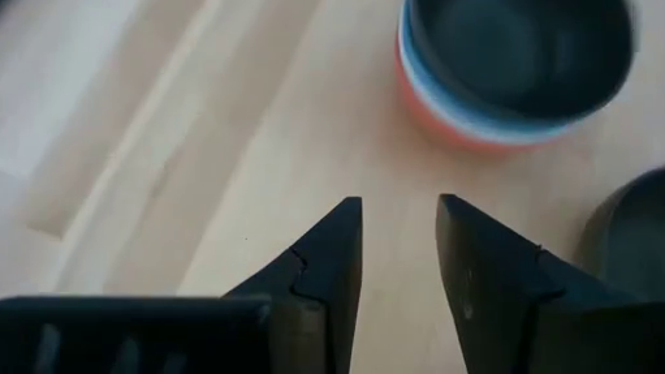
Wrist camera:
Q1. Ignoring left-right and up-down, how far ahead of the fingers along the gripper's pointing direction is the black bowl located at (x=521, y=18)?
A1. 23.2 cm

Q2. The gripper needs to line up with the black bowl located at (x=521, y=18); what side-to-side move does that take?
A2. right 11.4 cm

